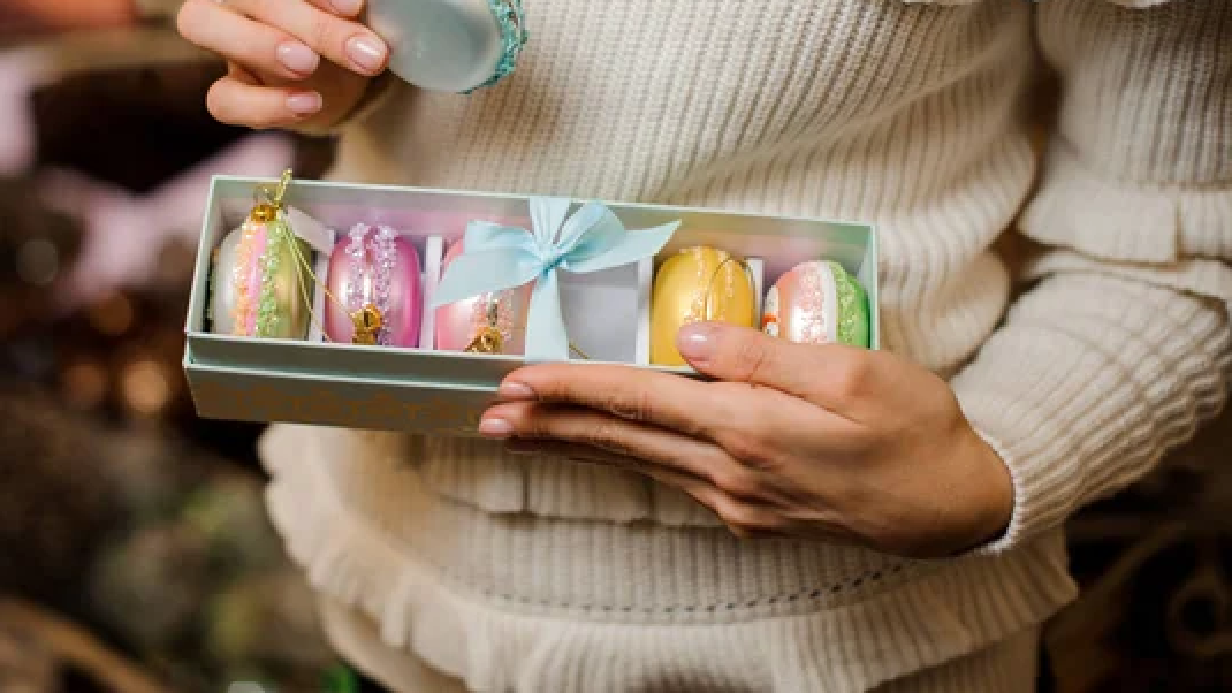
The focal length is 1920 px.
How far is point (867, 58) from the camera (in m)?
0.65
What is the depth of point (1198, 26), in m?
0.66
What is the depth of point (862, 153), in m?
0.69
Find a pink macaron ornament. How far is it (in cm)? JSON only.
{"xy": [374, 288], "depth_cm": 64.9}
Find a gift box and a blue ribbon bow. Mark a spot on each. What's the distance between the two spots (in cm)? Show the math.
Gift box: pixel (440, 371), depth ≈ 61.8 cm
Blue ribbon bow: pixel (544, 261), depth ≈ 63.7 cm
Offset in the image plane ≈ 4.9 cm
Depth offset = 63.7 - 61.8 = 1.9 cm
Distance = √(offset in the image plane² + depth offset²) = √(4.9² + 1.9²) = 5.3 cm
